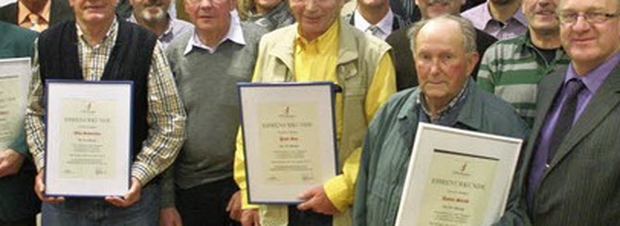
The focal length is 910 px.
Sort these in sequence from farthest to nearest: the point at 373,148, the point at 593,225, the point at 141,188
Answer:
the point at 141,188
the point at 373,148
the point at 593,225

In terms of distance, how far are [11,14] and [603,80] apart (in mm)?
2813

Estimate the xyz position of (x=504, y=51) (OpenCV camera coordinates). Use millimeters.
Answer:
(599, -190, 2789)

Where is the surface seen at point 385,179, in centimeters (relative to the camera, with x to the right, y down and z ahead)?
(21, 18, 248)

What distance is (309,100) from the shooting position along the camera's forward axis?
9.14 feet

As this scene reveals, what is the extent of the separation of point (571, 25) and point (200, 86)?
4.42 ft

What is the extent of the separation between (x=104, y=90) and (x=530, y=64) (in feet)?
4.42

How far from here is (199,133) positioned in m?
3.10

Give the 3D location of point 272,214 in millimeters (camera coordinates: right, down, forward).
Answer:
(-119, 322, 2892)

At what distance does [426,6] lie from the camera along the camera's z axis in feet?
10.7

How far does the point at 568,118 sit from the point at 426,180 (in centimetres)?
39

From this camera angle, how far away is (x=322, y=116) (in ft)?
9.17

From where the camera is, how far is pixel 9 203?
10.5 feet

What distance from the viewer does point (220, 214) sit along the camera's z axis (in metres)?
3.22

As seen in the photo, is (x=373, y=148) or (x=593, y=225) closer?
(x=593, y=225)

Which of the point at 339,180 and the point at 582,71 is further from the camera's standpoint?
the point at 339,180

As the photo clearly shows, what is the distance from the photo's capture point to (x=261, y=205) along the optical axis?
291cm

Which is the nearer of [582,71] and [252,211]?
[582,71]

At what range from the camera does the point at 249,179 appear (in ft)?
9.53

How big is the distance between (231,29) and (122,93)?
469 millimetres

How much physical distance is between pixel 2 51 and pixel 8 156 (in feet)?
1.23

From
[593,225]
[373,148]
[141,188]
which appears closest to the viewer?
[593,225]

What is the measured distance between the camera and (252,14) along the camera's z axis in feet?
12.4
